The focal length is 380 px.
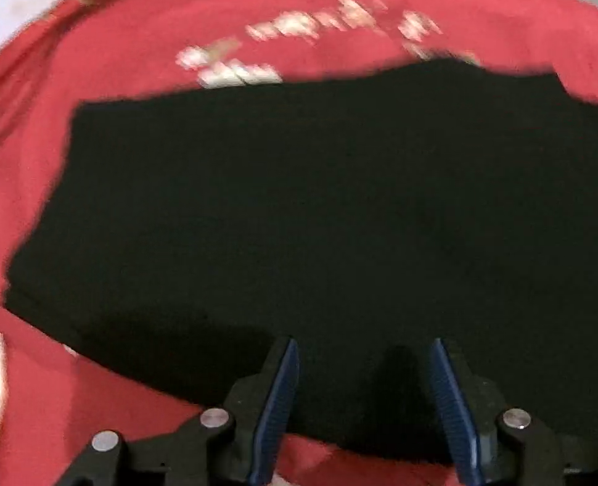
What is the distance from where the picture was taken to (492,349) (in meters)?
0.131

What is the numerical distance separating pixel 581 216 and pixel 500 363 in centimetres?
8.8

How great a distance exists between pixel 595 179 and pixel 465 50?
132 millimetres

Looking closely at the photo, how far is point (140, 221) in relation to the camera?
18.6 centimetres

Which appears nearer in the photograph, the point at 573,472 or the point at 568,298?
the point at 573,472

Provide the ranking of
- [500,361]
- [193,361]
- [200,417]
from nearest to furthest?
[200,417], [500,361], [193,361]

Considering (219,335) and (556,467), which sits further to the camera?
(219,335)

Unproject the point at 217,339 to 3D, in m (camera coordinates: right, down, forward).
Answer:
(-0.035, 0.039, 0.152)

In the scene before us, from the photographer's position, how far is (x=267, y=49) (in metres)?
0.249

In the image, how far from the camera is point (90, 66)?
0.908 feet

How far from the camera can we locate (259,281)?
0.161 metres

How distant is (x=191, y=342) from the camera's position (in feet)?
0.502

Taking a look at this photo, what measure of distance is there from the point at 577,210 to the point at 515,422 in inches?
5.32

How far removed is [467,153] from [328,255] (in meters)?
0.089

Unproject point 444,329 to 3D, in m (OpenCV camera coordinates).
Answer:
(0.056, 0.034, 0.138)

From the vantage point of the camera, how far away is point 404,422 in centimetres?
12.5

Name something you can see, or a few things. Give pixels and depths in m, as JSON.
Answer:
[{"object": "red cloth", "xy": [304, 6], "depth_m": 0.278}, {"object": "black pants", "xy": [397, 223], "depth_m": 0.162}]

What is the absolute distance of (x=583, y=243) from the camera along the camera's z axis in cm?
14.1
